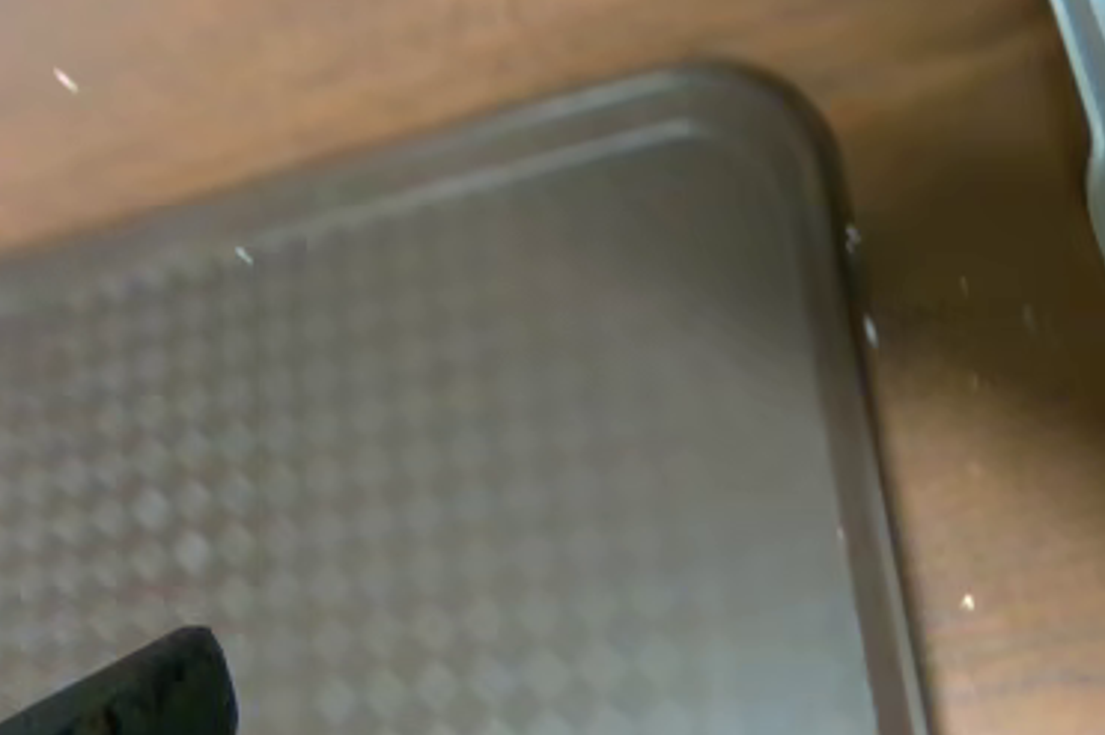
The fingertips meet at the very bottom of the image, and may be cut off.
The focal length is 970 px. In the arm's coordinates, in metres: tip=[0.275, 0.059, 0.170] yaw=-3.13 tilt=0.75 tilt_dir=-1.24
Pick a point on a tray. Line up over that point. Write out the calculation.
Tray: pixel (412, 418)
Where the gripper would land: (867, 657)
Error right in the picture ≈ -0.142 m
Error up in the picture ≈ 0.073 m
Picture right, in the arm's axes = (cos(yaw), sin(yaw)) = (cos(-3.13), sin(-3.13)) = (-1.000, -0.012)
Picture up, in the arm's axes = (-sin(yaw), cos(yaw)) = (0.012, -1.000)
Move = error right · picture right + error up · picture up = -0.142 · (-1.000, -0.012) + 0.073 · (0.012, -1.000) = (0.143, -0.071) m
New position = tip + move = (0.275, 0.059) + (0.143, -0.071) = (0.418, -0.012) m
Length of the move = √(0.143² + (-0.071)²) = 0.160 m
Lined up already (within 0.02 m)? 0.160 ≥ 0.02, so no
